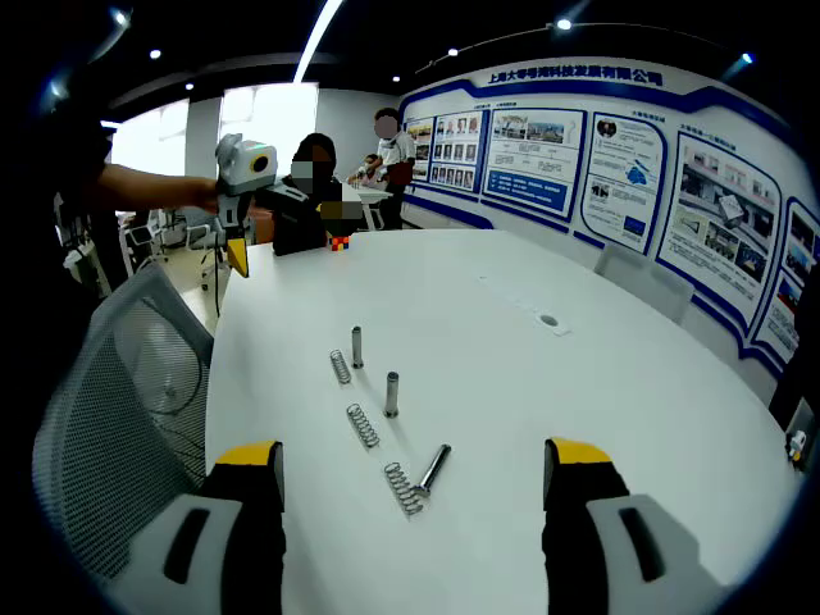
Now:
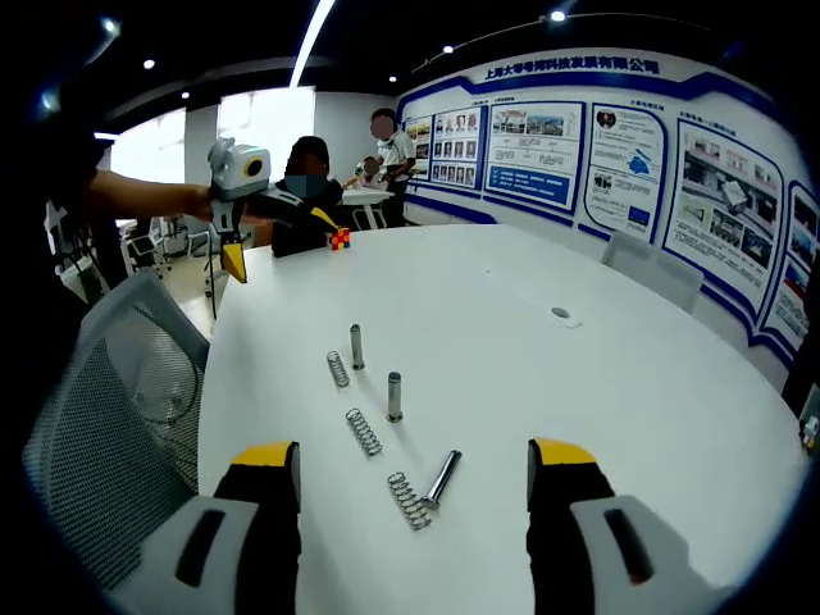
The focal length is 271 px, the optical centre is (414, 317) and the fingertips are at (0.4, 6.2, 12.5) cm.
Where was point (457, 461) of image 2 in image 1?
[447, 454]
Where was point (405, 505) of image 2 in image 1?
[400, 492]
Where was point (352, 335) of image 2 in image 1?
[354, 336]
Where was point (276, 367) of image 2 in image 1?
[279, 363]
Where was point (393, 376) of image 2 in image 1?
[392, 375]
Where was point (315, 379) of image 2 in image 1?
[317, 377]
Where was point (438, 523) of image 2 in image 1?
[429, 509]
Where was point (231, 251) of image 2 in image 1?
[234, 246]
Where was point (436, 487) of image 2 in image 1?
[427, 477]
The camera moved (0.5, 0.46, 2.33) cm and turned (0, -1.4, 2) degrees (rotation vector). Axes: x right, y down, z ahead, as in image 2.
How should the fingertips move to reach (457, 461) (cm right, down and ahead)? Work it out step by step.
In image 1: (447, 454)
Lens distortion: too large to triangulate
Depth ≈ 21.3 cm
Right of the camera ≈ 3.7 cm
Down from the camera ≈ 12.7 cm
From the fingertips = (right, down, depth) − fingertips = (3.7, 12.7, 21.3) − (0.4, 6.2, 12.5) = (3.3, 6.5, 8.8) cm
Between the fingers? no
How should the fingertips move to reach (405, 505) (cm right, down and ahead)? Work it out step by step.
In image 1: (400, 492)
Lens distortion: too large to triangulate
Depth ≈ 17.9 cm
Right of the camera ≈ -0.7 cm
Down from the camera ≈ 15.1 cm
From the fingertips = (right, down, depth) − fingertips = (-0.7, 15.1, 17.9) − (0.4, 6.2, 12.5) = (-1.1, 8.9, 5.4) cm
Between the fingers? no
